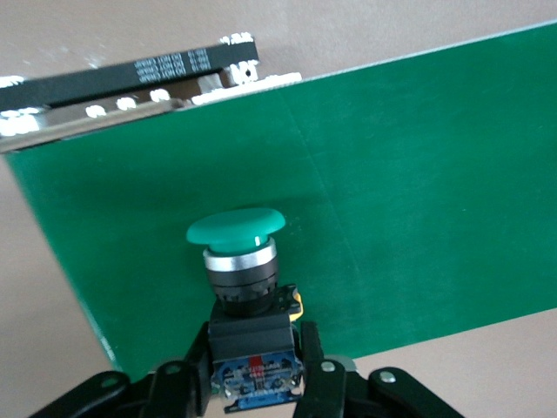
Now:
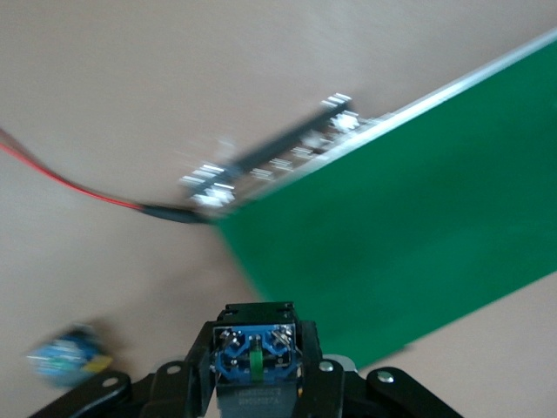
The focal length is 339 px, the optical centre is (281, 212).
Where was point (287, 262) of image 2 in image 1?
[108, 242]
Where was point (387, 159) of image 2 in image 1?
[272, 134]
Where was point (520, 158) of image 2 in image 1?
[448, 179]
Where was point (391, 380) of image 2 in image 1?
on the gripper
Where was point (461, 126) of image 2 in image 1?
[383, 115]
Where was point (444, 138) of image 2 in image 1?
[356, 124]
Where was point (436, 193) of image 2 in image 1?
[330, 198]
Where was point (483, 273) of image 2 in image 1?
[368, 315]
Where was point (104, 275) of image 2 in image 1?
out of view
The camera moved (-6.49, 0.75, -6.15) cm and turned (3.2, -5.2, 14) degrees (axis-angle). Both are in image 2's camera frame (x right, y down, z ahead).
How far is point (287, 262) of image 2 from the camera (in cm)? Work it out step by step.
Same point in image 1: (108, 242)
Lens distortion: small
Without the rotation = (108, 242) rotated by (-3.2, 5.2, -14) degrees = (158, 296)
Parallax in x = 158 - 287 = -129 px
Pixels from centre = 158 - 281 = -123 px
Depth = (focal length * move right - pixels from centre * move ahead) / parallax = (339 * (-6.49) - (-123) * (-6.15)) / (-129) = (-2200.11 - 756.45) / (-129) = -2956.56 / (-129) = 22.9 cm
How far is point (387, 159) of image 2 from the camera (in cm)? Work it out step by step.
Same point in image 1: (272, 134)
Lens distortion: small
Without the rotation = (272, 134) rotated by (-3.2, 5.2, -14) degrees = (286, 154)
Parallax in x = 286 - 387 = -101 px
Pixels from centre = 286 - 281 = 5 px
Depth = (focal length * move right - pixels from centre * move ahead) / parallax = (339 * (-6.49) - 5 * (-6.15)) / (-101) = (-2200.11 - (-30.75)) / (-101) = -2169.36 / (-101) = 21.5 cm
